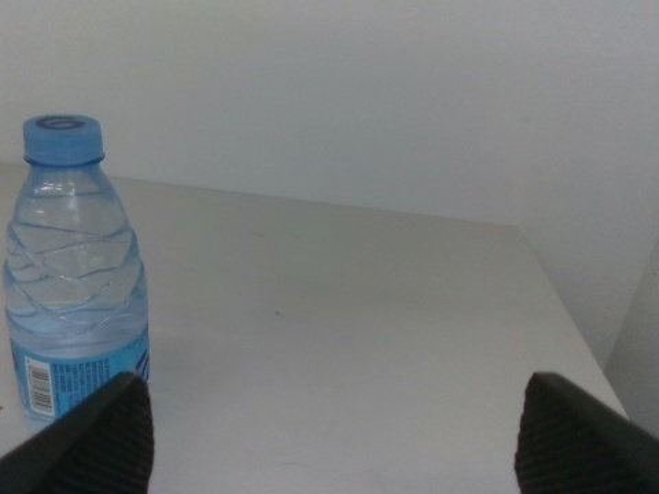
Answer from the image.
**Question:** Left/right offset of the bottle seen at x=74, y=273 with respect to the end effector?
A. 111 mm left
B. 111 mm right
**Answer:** A

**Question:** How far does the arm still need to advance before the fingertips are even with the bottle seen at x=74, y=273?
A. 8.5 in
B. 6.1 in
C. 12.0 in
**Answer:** B

